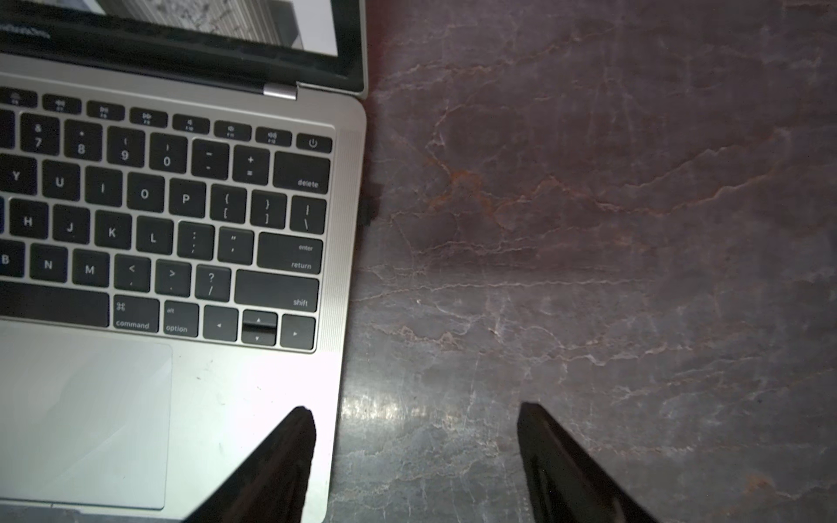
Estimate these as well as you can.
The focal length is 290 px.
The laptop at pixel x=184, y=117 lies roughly 16 cm from the fingertips.
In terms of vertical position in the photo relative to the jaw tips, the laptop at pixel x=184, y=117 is further up.
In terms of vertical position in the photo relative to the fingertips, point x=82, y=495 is further down.
